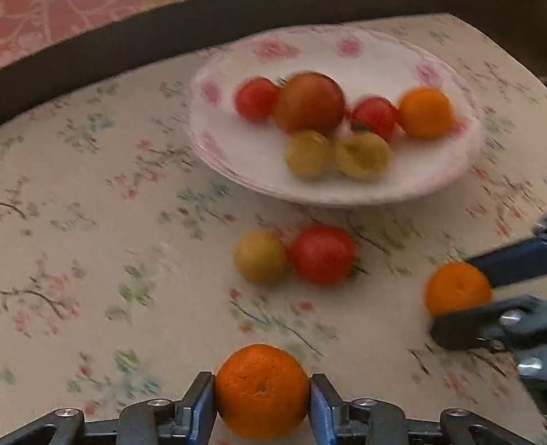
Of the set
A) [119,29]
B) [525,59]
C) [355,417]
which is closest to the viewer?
[355,417]

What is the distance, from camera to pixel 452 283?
16.9 cm

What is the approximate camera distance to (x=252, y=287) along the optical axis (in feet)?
0.664

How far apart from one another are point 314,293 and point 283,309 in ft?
0.056

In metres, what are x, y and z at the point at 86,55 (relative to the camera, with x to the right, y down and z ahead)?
(-0.153, -0.145, 0.312)

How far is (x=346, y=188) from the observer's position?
0.227 m

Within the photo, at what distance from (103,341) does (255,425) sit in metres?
0.095

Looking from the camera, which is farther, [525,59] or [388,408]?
[525,59]

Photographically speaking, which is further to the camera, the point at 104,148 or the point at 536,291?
the point at 104,148

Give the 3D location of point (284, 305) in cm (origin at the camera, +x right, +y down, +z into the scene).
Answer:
(0.5, 3.9, 19.6)

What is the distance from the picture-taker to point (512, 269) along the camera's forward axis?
0.166m

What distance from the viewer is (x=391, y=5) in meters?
0.370

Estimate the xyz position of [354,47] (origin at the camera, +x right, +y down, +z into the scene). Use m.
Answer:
(0.061, -0.134, 0.298)

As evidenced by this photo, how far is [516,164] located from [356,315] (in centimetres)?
16.1

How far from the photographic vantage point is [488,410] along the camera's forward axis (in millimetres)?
157

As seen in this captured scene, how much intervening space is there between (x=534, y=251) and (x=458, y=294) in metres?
0.039

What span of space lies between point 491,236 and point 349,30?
184 millimetres

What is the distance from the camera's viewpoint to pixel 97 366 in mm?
178

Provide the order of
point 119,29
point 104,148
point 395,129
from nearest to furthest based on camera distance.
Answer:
point 395,129
point 104,148
point 119,29

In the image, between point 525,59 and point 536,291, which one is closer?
point 536,291

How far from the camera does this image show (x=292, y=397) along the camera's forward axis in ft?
0.437

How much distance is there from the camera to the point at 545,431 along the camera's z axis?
0.147 meters

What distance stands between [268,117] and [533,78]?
0.828 ft
